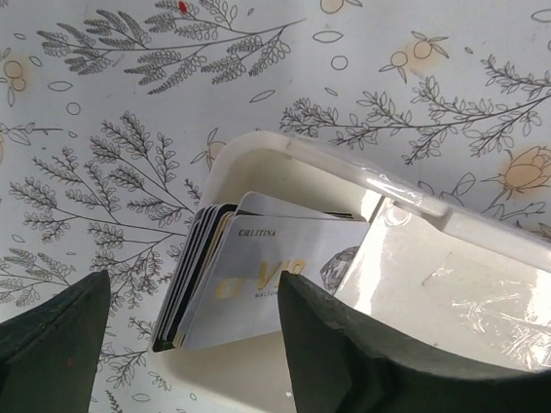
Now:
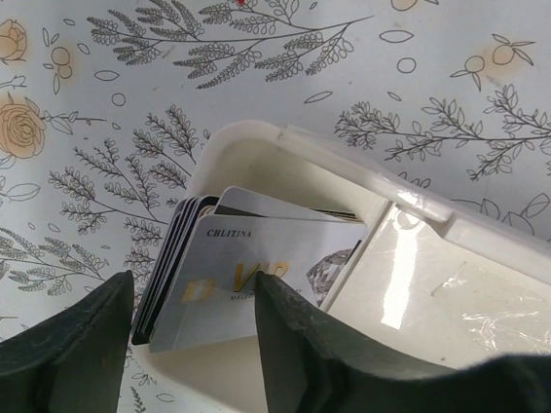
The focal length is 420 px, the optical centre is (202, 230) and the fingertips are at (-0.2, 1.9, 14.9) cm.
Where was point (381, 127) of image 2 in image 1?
[321, 120]
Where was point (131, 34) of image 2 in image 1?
[81, 45]
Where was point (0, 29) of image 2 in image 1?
out of view
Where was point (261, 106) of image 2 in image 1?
[210, 108]
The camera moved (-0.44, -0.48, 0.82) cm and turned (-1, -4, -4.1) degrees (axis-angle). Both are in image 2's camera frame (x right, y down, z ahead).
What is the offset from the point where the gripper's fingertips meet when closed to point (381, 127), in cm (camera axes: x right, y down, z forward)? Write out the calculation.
Match in image 1: (321, 120)
Lens distortion: small
With the camera's turn undone = (321, 120) rotated by (1, 4, 4.1) degrees = (362, 120)
Shift in x = 362 − 381 = -19 px
Pixels from centre = 362 − 202 = 160 px
Depth = (focal length × move right − pixels from centre × move ahead) ÷ shift = (420 × (-0.44) − 160 × 0.82) ÷ (-19) = (-184.8 − 131.2) ÷ (-19) = -316 ÷ (-19) = 16.6 cm
Right of the camera = (x − centre x) × depth ÷ focal length = (381 − 202) × 16.6 ÷ 420 = 7.1 cm
Down from the camera = (y − centre y) × depth ÷ focal length = (127 − 230) × 16.6 ÷ 420 = -4.1 cm
From the fingertips = (right, down, depth) − fingertips = (7.1, -4.1, 16.6) − (-0.2, 1.9, 14.9) = (7.3, -6.0, 1.7) cm
If I closed now, would that point be between the fingertips? no
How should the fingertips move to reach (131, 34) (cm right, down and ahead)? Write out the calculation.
Match in image 1: (81, 45)
Lens distortion: small
With the camera's turn undone = (81, 45) rotated by (1, 4, 4.1) degrees = (125, 32)
Shift in x = 125 − 131 = -6 px, too small to triangulate
Depth by eye ≈ 17.4 cm
Right of the camera = (x − centre x) × depth ÷ focal length = (131 − 202) × 17.4 ÷ 420 = -2.9 cm
Down from the camera = (y − centre y) × depth ÷ focal length = (34 − 230) × 17.4 ÷ 420 = -8.1 cm
From the fingertips = (right, down, depth) − fingertips = (-2.9, -8.1, 17.4) − (-0.2, 1.9, 14.9) = (-2.7, -10.0, 2.5) cm
If I closed now, would that point be between the fingertips? no
